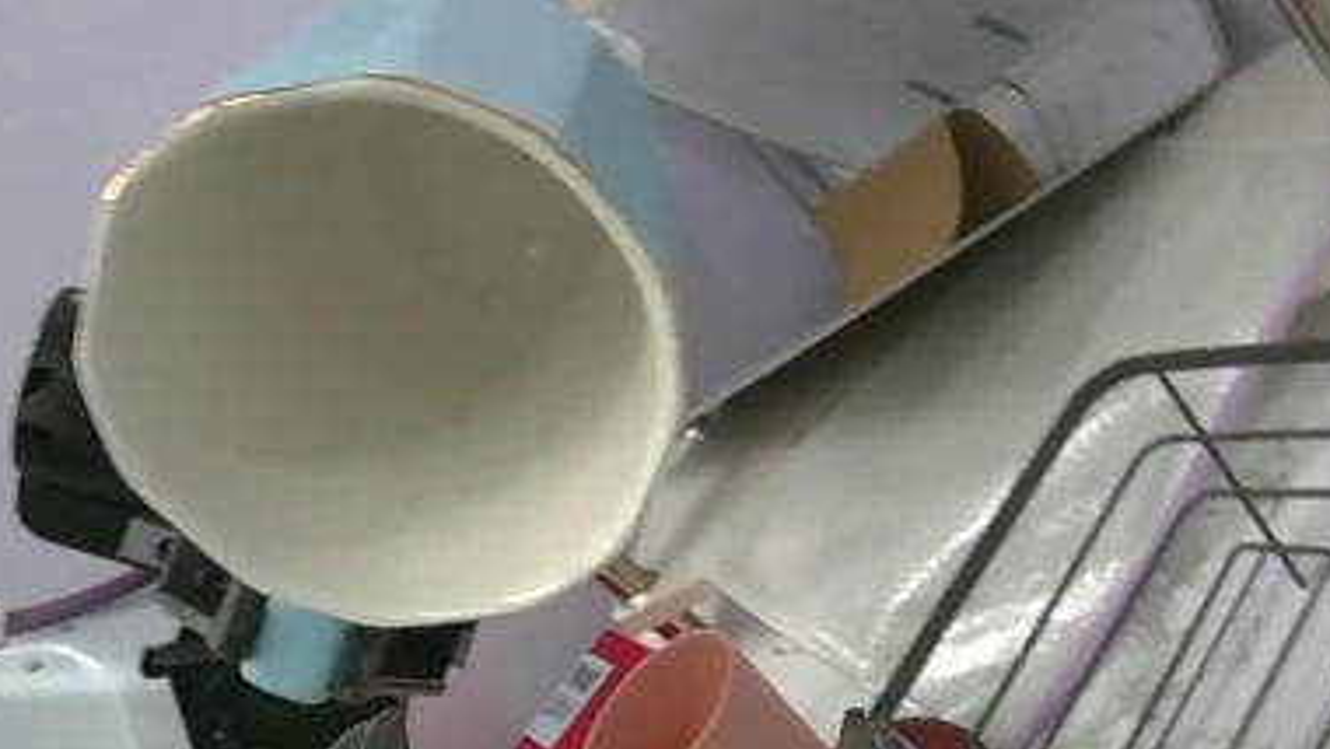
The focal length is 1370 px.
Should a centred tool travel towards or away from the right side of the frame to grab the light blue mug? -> away from
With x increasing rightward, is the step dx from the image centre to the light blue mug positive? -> no
